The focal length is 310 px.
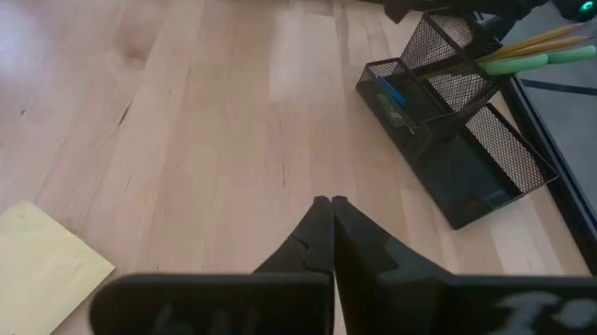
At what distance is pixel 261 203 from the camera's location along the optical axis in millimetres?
286

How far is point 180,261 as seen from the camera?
0.806 feet

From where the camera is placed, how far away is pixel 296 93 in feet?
1.207

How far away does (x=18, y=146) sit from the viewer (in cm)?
27.0

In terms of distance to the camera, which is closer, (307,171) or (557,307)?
(557,307)

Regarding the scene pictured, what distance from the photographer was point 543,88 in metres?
2.039

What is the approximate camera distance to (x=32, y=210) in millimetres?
211

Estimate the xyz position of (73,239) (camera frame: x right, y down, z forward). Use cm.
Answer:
(-16.2, 5.2, 21.9)

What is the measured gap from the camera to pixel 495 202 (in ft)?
1.096

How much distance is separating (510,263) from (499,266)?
0.046ft

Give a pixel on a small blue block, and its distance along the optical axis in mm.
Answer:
(392, 93), 375 mm

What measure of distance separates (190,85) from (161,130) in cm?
6.9

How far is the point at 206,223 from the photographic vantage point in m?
0.266

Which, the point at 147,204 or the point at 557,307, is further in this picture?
the point at 147,204

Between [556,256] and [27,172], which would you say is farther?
[556,256]

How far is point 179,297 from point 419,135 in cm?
33.8

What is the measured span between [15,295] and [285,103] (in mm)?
281

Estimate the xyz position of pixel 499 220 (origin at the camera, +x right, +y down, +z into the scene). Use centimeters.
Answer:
(21.5, 5.7, 32.7)
